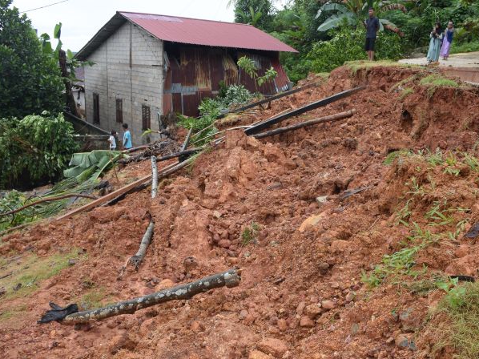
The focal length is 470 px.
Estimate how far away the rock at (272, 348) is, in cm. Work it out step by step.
Opposite edges: (259, 341), (286, 351)
Real span: about 19.2 cm
Span in pixels = sqrt((286 - 259)^2 + (351 - 341)^2) = 29 px
Distance from the camera = focal length * real span / span in pixels = 470 * 19.2 / 29 = 311.2 cm
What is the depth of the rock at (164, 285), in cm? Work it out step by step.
Opposite edges: (155, 290), (175, 283)
Real span: about 21.7 cm
Span in pixels = sqrt((175 - 155)^2 + (290 - 283)^2) = 21 px
Distance from the camera = focal length * real span / span in pixels = 470 * 21.7 / 21 = 485.7 cm
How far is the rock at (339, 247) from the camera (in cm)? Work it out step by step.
Opposite edges: (330, 246), (348, 246)
Real span: about 15.4 cm
Span in pixels = 348 - 330 = 18 px
Distance from the camera = focal length * real span / span in pixels = 470 * 15.4 / 18 = 402.1 cm
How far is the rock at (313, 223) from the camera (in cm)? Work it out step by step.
Opposite edges: (298, 230), (325, 212)
Real span: about 32.5 cm
Span in pixels = sqrt((325 - 298)^2 + (230 - 212)^2) = 32 px
Distance from the camera = focal length * real span / span in pixels = 470 * 32.5 / 32 = 477.3 cm
